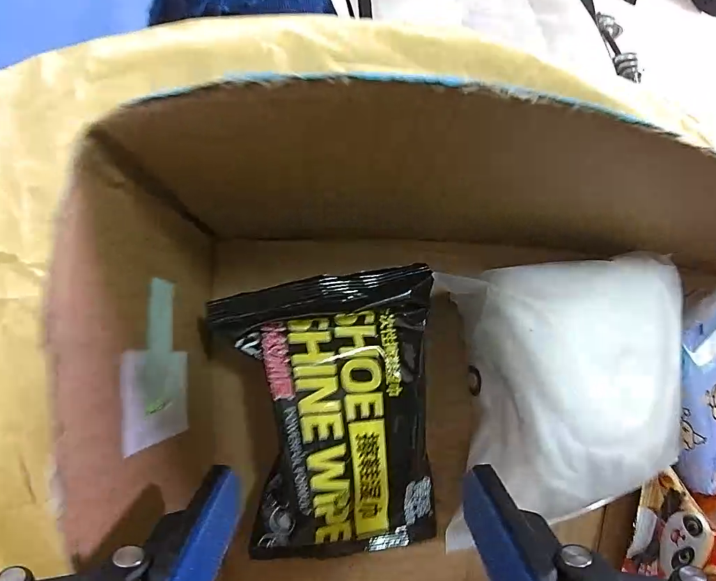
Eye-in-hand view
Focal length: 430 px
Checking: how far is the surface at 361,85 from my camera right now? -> ~0.079 m.
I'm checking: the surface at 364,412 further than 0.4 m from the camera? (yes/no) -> No.
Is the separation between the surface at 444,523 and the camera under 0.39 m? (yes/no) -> Yes.
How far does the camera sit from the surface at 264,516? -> ~0.151 m.
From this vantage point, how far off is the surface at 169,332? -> ~0.135 m.
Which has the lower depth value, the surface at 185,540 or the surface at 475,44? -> The surface at 185,540.
